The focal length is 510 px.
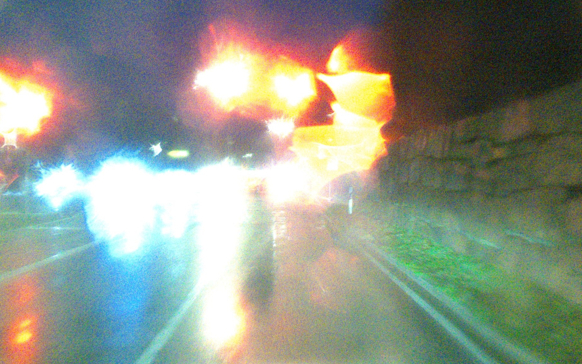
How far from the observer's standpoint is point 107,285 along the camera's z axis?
7182mm

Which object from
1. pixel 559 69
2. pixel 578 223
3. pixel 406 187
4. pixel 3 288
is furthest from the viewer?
pixel 559 69

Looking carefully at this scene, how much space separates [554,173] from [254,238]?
7757 mm

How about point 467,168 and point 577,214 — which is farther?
point 467,168

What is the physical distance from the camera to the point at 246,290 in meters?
7.04

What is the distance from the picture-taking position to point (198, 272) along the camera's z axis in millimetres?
8252

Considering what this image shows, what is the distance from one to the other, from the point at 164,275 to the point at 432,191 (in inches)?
243

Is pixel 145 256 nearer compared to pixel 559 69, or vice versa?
pixel 145 256

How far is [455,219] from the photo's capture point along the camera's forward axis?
953 cm

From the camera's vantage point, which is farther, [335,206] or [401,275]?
[335,206]

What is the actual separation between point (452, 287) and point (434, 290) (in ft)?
2.20

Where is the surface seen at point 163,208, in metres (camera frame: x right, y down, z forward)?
(-9.31, 1.86, 37.57)

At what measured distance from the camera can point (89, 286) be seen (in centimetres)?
701

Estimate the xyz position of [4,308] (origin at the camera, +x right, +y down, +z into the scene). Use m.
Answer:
(-3.31, 1.39, 5.99)

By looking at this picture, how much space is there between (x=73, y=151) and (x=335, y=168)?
2277 cm

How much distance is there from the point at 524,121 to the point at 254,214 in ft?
45.2

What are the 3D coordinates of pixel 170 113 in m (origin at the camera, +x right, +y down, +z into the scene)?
(-8.78, -4.74, 37.45)

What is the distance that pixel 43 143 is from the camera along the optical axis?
4630 centimetres

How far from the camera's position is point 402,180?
13.9m

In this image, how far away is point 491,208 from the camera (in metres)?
8.09

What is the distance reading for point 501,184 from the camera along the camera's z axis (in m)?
7.85

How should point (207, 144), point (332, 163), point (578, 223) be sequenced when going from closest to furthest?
1. point (578, 223)
2. point (332, 163)
3. point (207, 144)

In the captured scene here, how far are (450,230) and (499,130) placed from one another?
2411mm
